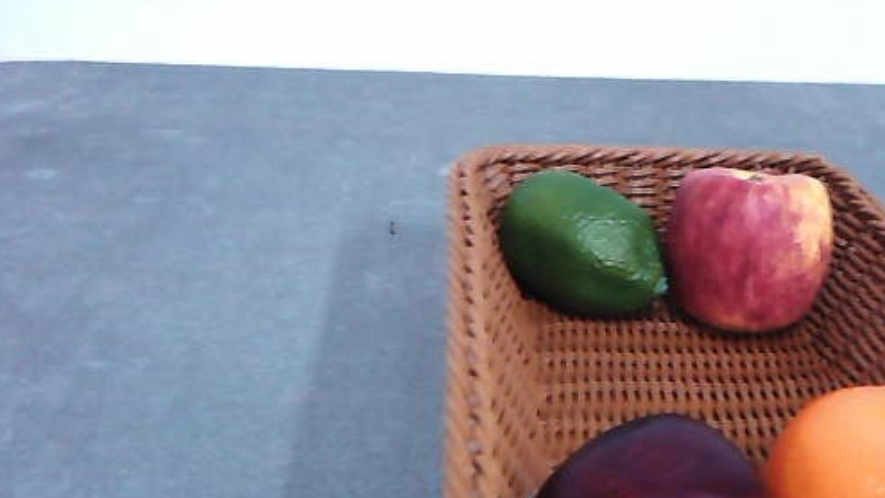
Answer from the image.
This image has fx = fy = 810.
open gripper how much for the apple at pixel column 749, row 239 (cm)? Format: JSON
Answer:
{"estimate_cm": 7.0}
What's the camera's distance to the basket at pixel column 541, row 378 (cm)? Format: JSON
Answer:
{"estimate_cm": 33.6}
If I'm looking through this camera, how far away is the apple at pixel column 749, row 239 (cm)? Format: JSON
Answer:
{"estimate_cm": 33.1}
